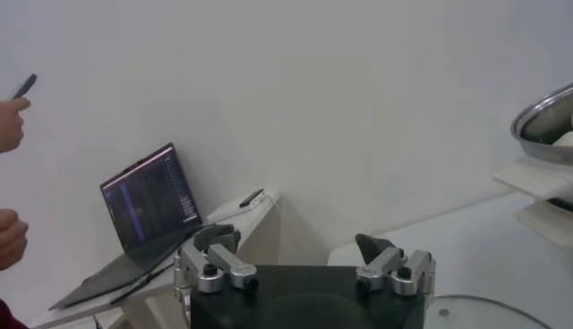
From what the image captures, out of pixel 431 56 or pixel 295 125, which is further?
pixel 295 125

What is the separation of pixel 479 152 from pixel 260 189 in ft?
1.735

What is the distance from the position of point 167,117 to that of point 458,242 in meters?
0.816

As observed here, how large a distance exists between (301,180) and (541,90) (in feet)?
1.749

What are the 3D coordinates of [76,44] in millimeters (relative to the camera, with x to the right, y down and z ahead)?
(-676, -403, 941)

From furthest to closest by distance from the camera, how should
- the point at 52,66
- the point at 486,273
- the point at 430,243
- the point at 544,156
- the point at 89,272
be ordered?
the point at 89,272, the point at 52,66, the point at 430,243, the point at 486,273, the point at 544,156

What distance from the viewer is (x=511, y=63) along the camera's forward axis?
0.568 metres

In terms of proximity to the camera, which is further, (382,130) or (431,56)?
(382,130)

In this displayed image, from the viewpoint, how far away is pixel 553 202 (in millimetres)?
316

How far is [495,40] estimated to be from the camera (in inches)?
22.32

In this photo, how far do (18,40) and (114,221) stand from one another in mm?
716

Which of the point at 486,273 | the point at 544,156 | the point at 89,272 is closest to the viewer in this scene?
the point at 544,156

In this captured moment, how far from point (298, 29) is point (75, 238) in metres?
1.184

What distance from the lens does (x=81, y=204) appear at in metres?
1.122

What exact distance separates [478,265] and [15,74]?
1.529 m

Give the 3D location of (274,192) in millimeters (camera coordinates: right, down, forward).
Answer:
(-33, 63, 809)

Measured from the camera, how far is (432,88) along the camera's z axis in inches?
24.56

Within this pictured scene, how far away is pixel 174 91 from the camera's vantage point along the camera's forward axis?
85.7 cm

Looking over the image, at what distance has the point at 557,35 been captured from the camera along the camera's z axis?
537 millimetres

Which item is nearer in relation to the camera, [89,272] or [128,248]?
[128,248]

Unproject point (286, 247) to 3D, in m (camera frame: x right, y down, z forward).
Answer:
(0.001, 0.222, 0.843)

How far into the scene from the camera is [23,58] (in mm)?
1042

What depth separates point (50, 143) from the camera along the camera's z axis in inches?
43.29
